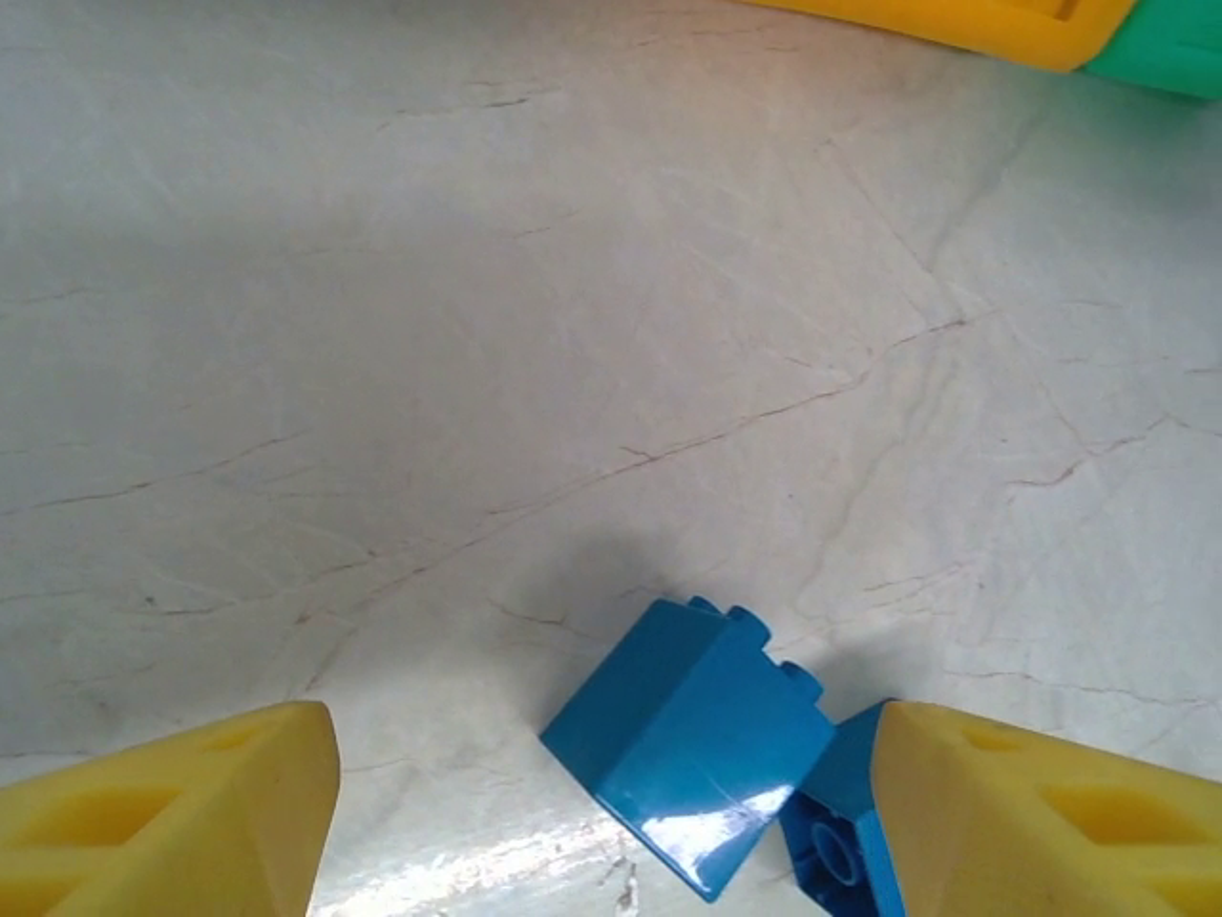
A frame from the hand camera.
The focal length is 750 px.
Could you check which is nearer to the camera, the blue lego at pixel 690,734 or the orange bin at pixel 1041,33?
The blue lego.
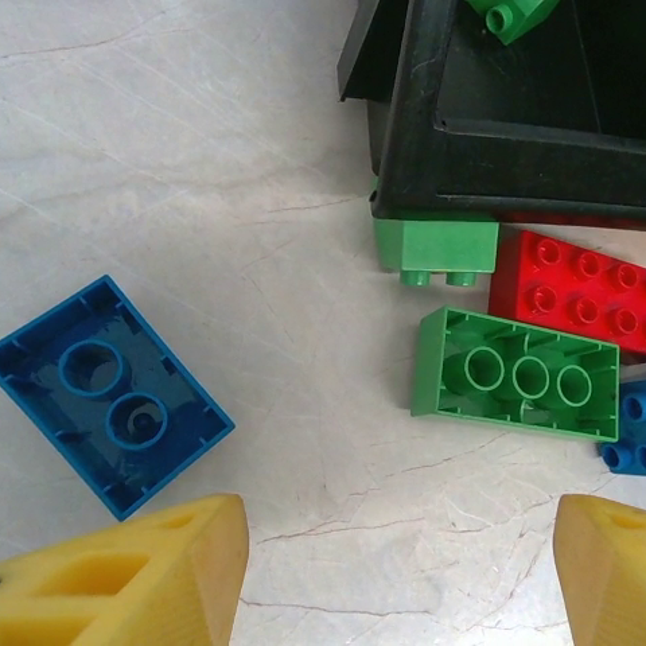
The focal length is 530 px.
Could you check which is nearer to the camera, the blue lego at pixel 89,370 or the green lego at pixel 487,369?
The blue lego.
